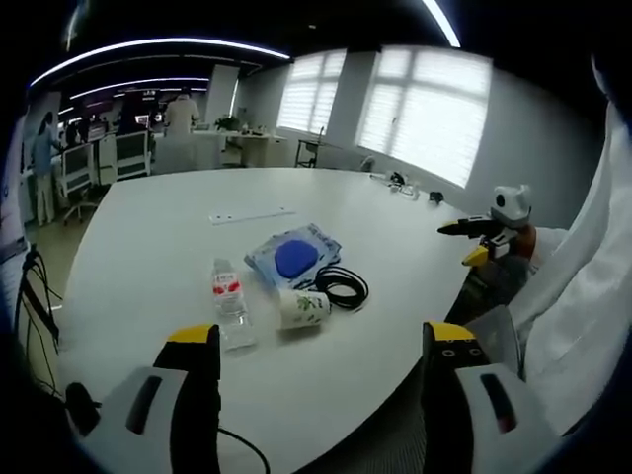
Quick sanity check: pixel (187, 141) more than 20 in out from the camera? (yes/no)
=> yes
What is the depth value of the bottle at (230, 302) (inches)? No need to be exact.
=> 11 in
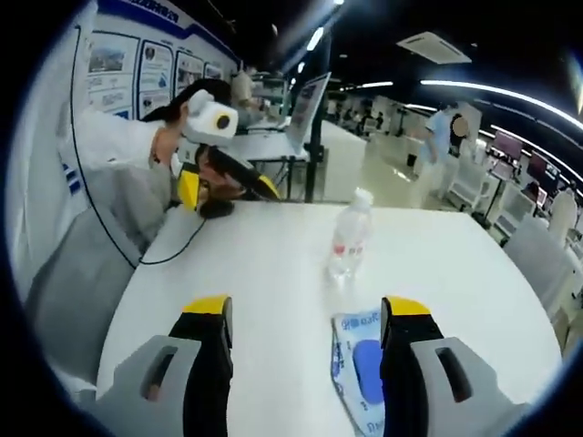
Quick sanity check: the bottle at (350, 246) more than 20 in out from the camera? (yes/no)
=> no
What is the depth value of the packet at (363, 370) (inches)? No need to be exact.
=> 8 in
